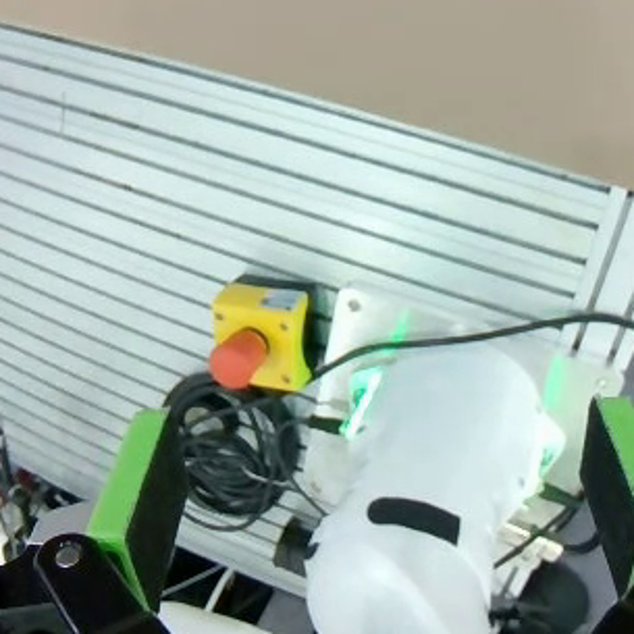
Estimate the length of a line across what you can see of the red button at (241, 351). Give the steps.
True size ≈ 4.9 cm
Opposite edges: (220, 384), (254, 331)
Size in pixels = √((254 - 220)² + (384 - 331)²) = 63 px
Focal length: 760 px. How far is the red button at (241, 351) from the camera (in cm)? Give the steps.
Depth = focal length · true size / size in pixels = 760 · 4.9 / 63 = 59.1 cm
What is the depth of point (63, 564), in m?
0.087
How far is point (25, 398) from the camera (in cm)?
82.0
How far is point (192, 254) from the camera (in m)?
0.664
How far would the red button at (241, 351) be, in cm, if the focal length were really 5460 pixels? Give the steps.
Depth = focal length · true size / size in pixels = 5460 · 4.9 / 63 = 424.7 cm
